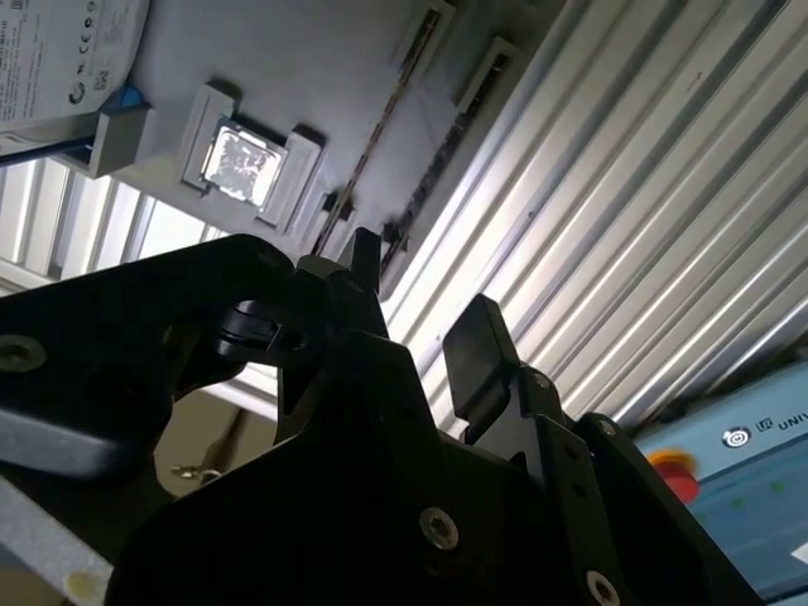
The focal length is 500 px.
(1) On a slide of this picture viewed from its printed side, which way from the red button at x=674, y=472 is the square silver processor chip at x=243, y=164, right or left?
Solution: left
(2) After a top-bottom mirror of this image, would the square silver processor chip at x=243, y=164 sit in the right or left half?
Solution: left
